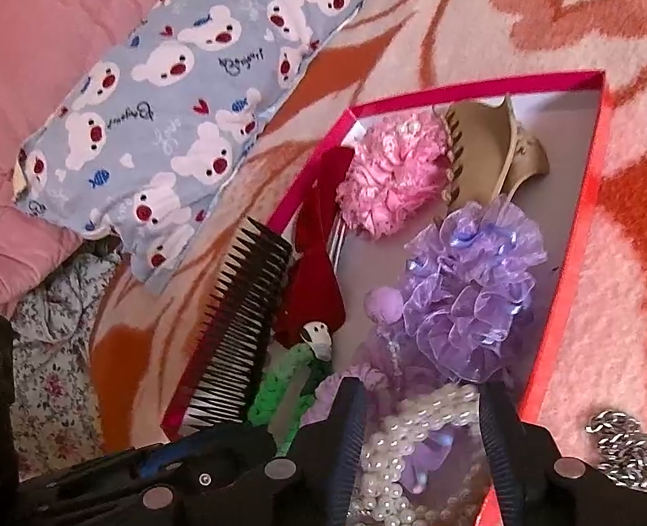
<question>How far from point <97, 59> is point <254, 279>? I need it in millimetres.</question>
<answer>480 millimetres</answer>
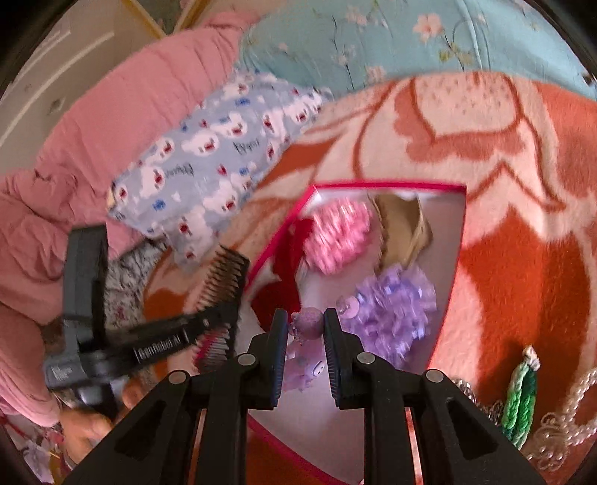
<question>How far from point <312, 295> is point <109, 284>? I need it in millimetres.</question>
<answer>611 millimetres</answer>
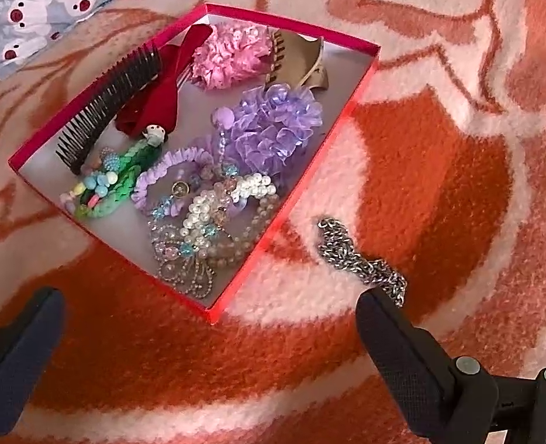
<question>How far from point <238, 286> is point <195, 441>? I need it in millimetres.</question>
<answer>92 millimetres</answer>
